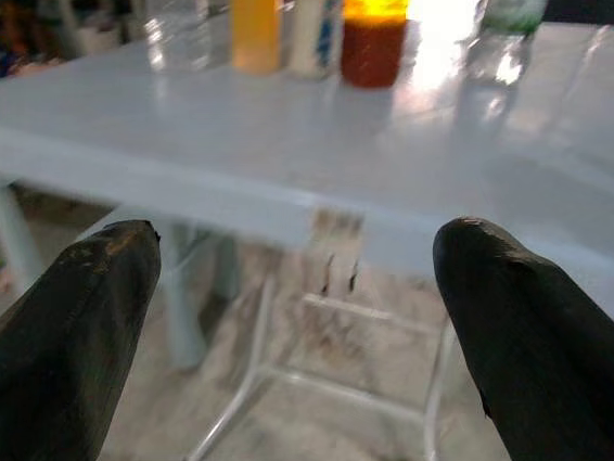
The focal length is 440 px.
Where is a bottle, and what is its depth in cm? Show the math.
Location: (178, 38)
Opposite edges: (148, 16), (208, 14)
Apparent size = sqrt((208 - 148)**2 + (16 - 14)**2) = 60 px
Real size ~ 6.1 cm
Distance from the camera = focal length * real size / apparent size = 440 * 6.1 / 60 = 44.7 cm
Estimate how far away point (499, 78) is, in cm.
44.3
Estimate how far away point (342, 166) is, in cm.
29.3
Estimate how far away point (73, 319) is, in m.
0.061
